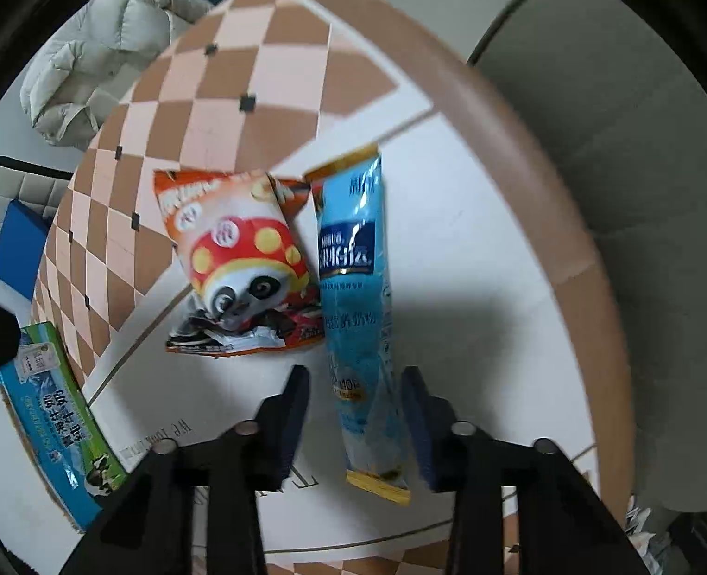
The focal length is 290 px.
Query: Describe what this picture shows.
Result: A black two-fingered gripper is held over a round patterned table with an orange panda snack bag and a long blue sachet on it, with a blue and green package off to the left.
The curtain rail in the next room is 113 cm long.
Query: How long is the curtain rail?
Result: 113 cm
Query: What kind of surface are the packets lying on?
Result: They are on a round table with a white top and a brown and pink checkered pattern.
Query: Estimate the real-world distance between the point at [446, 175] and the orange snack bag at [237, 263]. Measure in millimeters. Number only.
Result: 100
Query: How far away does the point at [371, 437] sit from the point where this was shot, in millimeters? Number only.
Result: 118
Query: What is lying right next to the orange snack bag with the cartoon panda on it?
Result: a long light-blue sachet
